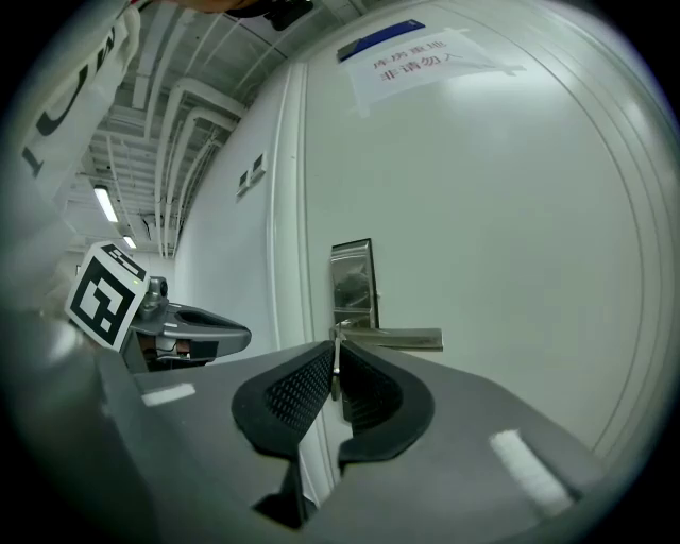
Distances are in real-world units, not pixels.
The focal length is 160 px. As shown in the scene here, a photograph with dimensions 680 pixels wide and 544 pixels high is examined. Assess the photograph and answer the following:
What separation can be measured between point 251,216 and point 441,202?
1.596ft

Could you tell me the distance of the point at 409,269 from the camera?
0.640 ft

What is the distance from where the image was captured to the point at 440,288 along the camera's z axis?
174mm

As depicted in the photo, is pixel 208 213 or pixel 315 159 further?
pixel 208 213

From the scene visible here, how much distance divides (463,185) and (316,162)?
269mm

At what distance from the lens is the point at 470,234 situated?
0.506ft

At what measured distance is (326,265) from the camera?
10.62 inches

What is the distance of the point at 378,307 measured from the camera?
0.711 feet

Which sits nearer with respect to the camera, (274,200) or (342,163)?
(342,163)

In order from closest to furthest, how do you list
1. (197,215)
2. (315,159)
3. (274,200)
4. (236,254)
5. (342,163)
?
(342,163), (315,159), (274,200), (236,254), (197,215)

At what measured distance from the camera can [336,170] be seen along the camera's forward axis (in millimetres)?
262

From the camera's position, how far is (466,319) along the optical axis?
0.15 metres

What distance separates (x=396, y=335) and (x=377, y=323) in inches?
2.77

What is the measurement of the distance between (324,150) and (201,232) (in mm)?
1124

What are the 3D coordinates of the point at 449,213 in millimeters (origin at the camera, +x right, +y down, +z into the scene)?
(132, -67, 167)

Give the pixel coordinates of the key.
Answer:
(336, 372)

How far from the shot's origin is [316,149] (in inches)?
11.53

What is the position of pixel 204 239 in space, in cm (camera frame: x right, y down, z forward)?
(-84.8, -18.1, 81.7)
